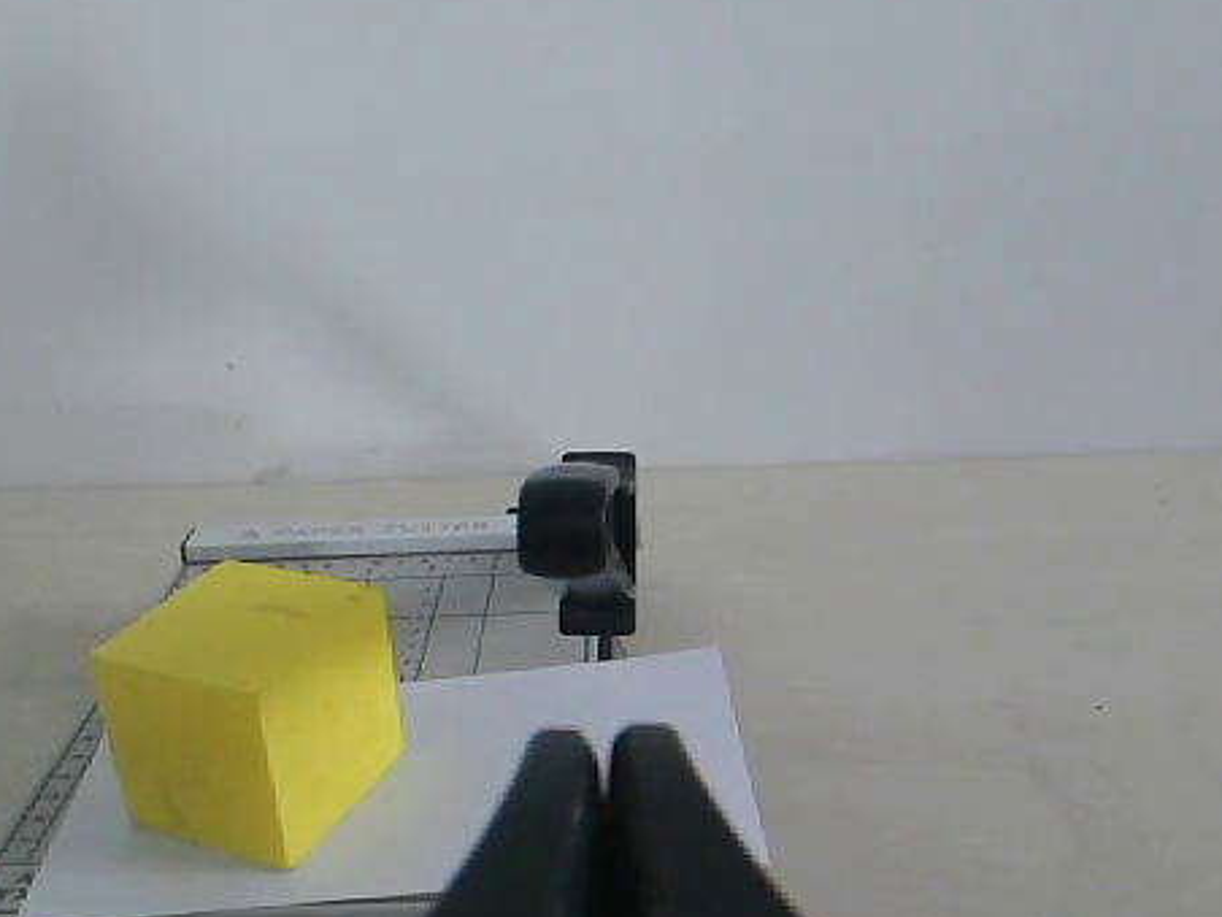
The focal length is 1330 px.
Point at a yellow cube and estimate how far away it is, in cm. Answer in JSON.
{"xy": [250, 691], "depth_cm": 36.2}
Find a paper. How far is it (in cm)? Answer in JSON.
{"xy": [412, 831], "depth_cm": 39.5}
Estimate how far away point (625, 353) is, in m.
0.672
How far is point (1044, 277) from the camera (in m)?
0.643
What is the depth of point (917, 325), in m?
0.657
